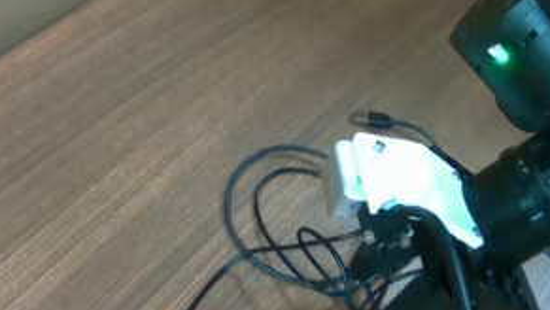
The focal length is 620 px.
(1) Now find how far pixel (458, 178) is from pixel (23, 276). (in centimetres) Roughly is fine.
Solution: Just about 29 centimetres.
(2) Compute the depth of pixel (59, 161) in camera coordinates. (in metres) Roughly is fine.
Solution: The camera is 0.47 metres from pixel (59, 161).
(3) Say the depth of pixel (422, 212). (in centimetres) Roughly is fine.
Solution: Somewhere near 30 centimetres.
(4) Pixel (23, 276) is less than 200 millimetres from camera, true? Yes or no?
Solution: No.
